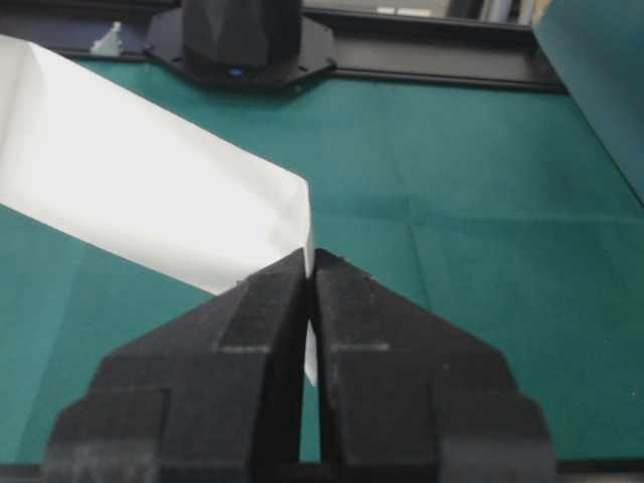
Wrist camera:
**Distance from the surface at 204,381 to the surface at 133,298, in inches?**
Approximately 11.6 in.

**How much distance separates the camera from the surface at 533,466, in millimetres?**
The camera is 69 mm from the surface at 533,466.

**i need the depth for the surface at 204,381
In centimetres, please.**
It's 8.1 cm away.

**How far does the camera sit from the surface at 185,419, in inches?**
Somewhere near 3.0 in.

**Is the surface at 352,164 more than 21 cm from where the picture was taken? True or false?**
True.

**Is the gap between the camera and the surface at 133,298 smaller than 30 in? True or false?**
True.

